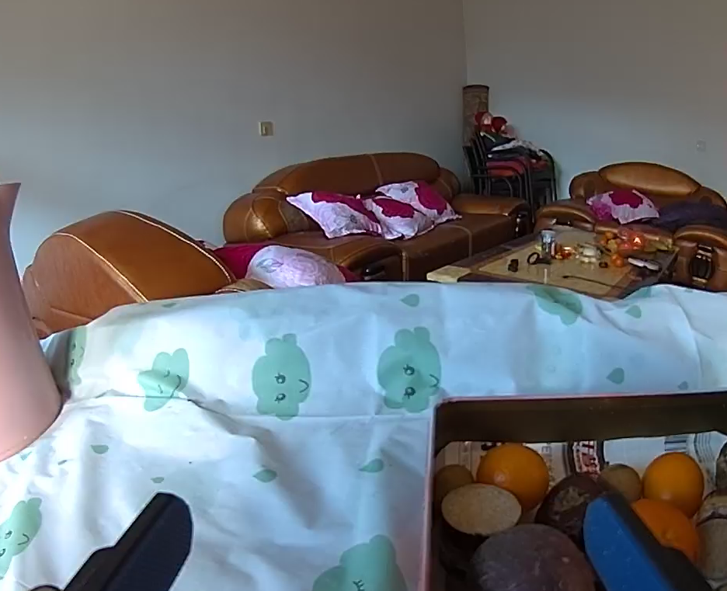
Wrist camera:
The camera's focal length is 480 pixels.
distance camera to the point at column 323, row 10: 3.0 meters
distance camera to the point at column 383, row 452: 0.3 meters
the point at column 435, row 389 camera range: 0.3 meters
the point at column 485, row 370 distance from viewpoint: 0.3 meters
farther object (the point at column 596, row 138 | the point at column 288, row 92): the point at column 596, row 138
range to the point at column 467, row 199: 3.6 meters
